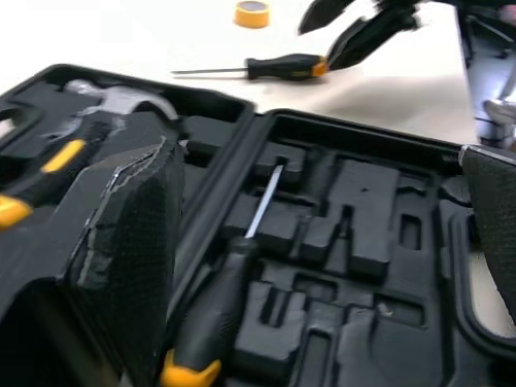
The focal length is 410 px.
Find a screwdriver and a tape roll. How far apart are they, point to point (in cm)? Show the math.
Screwdriver: pixel (209, 327), depth ≈ 18.1 cm
Tape roll: pixel (252, 13), depth ≈ 50.9 cm
Gap across the image ≈ 28.5 cm
Depth gap = 50.9 − 18.1 = 32.8 cm
Distance = √(gap across the image² + depth gap²) = √(28.5² + 32.8²) = 43.5 cm
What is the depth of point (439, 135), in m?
0.370
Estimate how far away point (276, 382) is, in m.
0.181
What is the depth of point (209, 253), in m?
0.220
